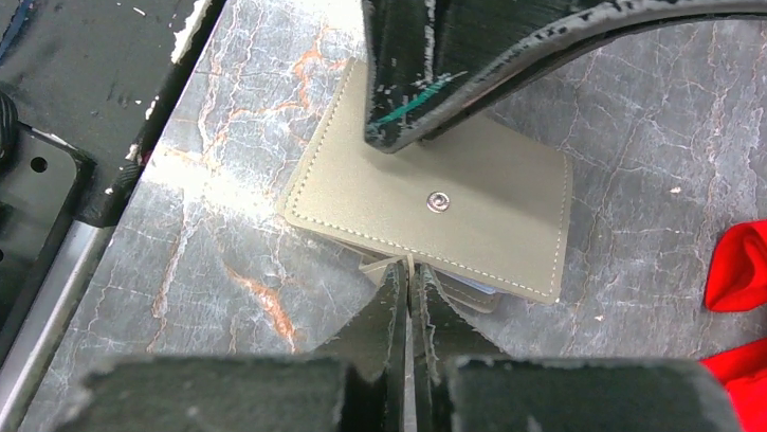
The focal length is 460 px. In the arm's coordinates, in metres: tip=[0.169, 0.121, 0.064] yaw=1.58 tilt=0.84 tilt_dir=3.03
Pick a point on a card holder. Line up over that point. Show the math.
Card holder: pixel (456, 202)
Where the gripper would land: (394, 250)
Gap right in the picture ≈ 0.020 m
Gap up in the picture ≈ 0.022 m
Picture right, in the arm's axes = (cos(yaw), sin(yaw)) = (cos(1.58), sin(1.58)) = (-0.009, 1.000)
Picture up, in the arm's axes = (-sin(yaw), cos(yaw)) = (-1.000, -0.009)
Move = gap right × picture right + gap up × picture up = 0.020 × (-0.009, 1.000) + 0.022 × (-1.000, -0.009) = (-0.022, 0.020) m
Target = tip + move = (0.169, 0.121) + (-0.022, 0.020) = (0.147, 0.141) m
Distance to move = √((-0.022)² + 0.020²) = 0.030 m
Lined up to begin with (within 0.02 m)? 0.030 ≥ 0.02, so no
